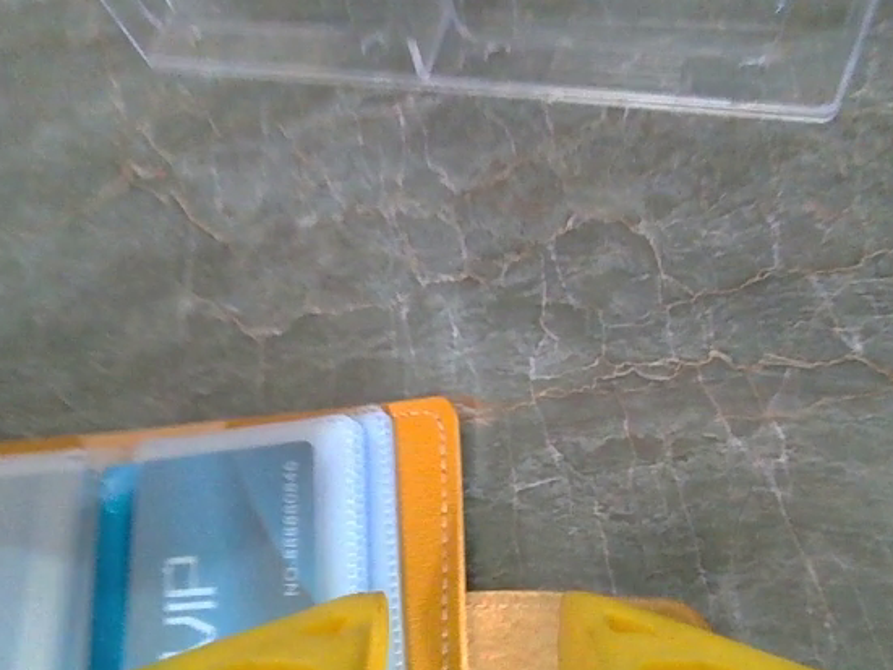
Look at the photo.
[request] I want to know the distance between the gripper fingertips and the blue card at x=209, y=568.
[reply] 2.7 inches
